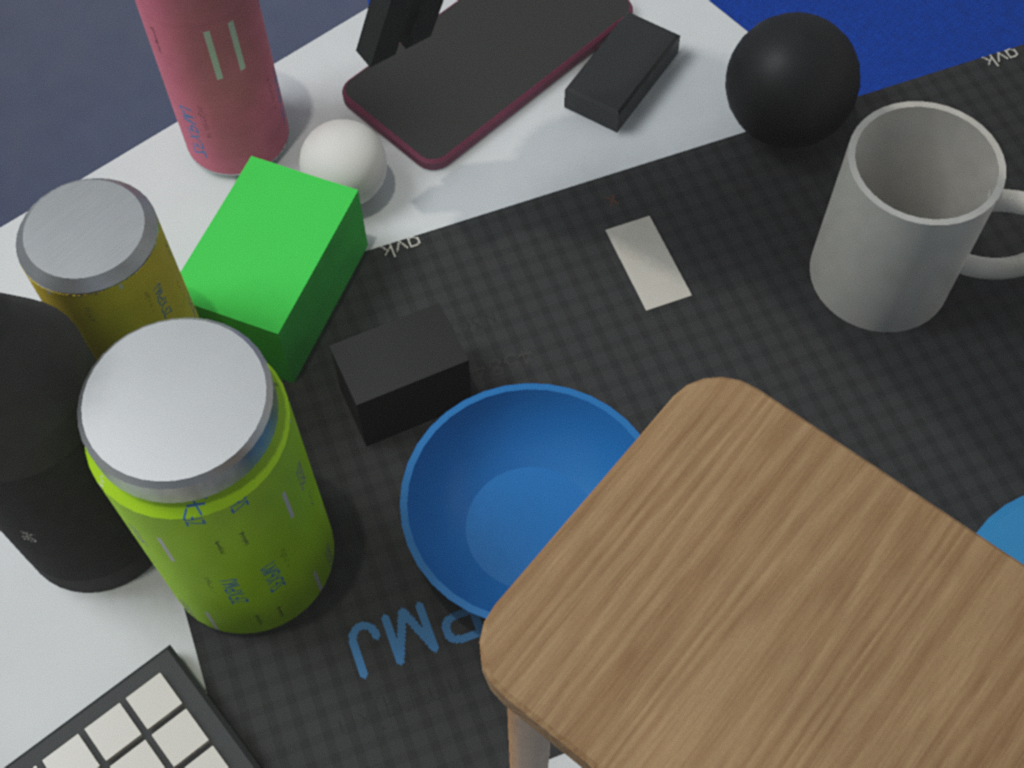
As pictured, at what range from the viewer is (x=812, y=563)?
259 millimetres

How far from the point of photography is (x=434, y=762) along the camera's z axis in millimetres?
525

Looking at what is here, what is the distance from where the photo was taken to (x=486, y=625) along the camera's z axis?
0.254 m

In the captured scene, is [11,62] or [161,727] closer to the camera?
[161,727]

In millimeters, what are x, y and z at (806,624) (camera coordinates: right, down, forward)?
(57, 46, 253)

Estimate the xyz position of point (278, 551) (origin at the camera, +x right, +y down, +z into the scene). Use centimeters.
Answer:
(-8.8, 6.3, 49.2)

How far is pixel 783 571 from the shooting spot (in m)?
0.258

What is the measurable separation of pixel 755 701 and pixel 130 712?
0.347m

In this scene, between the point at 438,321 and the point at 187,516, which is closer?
the point at 187,516

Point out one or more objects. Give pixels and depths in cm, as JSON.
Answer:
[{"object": "block", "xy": [277, 260], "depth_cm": 58.9}, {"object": "phone", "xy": [476, 71], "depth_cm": 69.0}]

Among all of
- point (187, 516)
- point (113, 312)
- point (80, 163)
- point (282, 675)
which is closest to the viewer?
point (187, 516)

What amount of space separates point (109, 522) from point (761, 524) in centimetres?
32.9

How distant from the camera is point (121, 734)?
0.515 meters

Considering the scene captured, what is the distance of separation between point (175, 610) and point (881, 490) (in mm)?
371

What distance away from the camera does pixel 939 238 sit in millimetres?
553

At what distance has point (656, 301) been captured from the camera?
630 mm

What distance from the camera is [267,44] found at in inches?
24.41

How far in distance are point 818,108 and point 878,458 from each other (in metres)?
0.170
